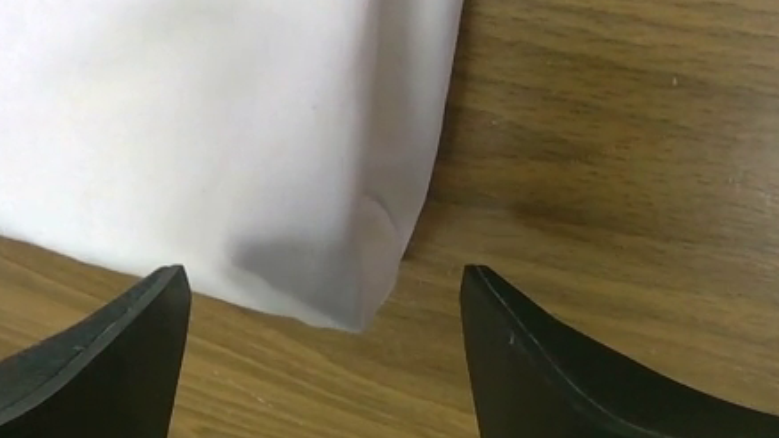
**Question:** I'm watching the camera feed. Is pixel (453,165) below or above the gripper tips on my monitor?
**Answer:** above

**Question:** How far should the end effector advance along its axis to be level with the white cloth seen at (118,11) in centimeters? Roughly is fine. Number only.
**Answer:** 6

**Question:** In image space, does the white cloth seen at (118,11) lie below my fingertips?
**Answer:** no

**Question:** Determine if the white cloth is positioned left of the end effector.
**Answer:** yes

